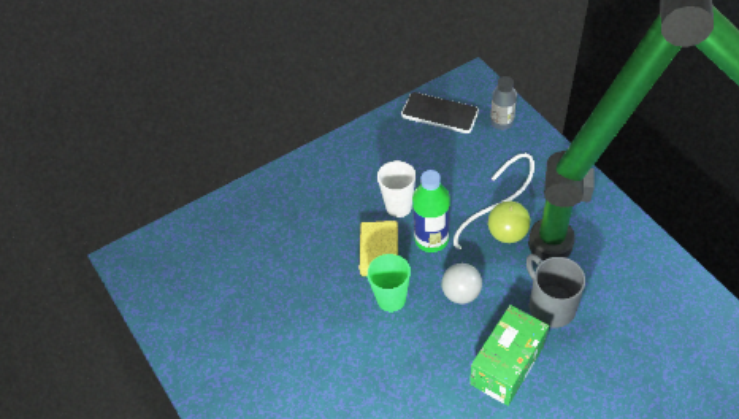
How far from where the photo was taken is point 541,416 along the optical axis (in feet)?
3.705

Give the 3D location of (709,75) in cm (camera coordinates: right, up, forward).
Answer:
(68.8, 27.3, 147.7)

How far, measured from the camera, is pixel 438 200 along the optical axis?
1219mm

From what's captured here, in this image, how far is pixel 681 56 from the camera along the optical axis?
4.999 ft

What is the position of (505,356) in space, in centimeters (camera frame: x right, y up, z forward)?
(20.3, -21.8, 111.2)

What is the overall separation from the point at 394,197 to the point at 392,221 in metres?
0.047

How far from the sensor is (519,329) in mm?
1136

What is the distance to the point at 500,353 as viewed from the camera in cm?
111.6

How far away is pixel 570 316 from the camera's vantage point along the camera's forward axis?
1.196 metres

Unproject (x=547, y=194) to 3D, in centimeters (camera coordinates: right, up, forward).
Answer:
(27.4, 2.3, 114.6)

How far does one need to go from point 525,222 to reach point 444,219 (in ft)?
0.465

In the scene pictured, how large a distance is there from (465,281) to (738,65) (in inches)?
20.88

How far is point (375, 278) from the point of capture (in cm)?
124.1

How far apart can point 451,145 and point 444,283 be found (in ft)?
1.114

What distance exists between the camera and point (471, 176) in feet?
4.633

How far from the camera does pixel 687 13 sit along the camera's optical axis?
83.4cm
